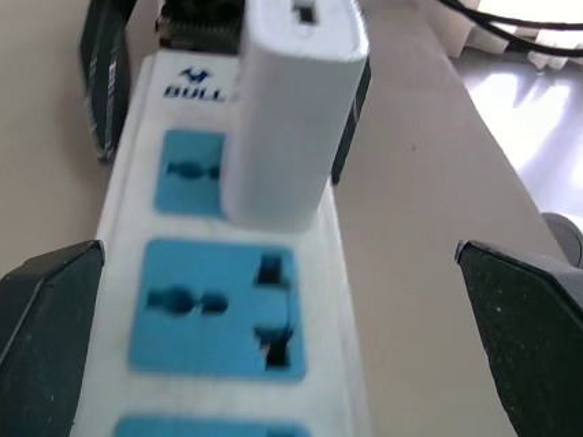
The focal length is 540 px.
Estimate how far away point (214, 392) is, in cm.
10.0
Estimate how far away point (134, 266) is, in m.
0.119
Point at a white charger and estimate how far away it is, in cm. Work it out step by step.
Position in the image: (305, 39)
Edge pixels: (238, 94), (350, 110)
Span in the image = sqrt((350 - 238)^2 + (110 - 94)^2) = 113 px
True span: about 2.3 cm
Depth = focal length * true span / span in the image = 540 * 2.3 / 113 = 11.0 cm
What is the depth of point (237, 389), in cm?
10.1
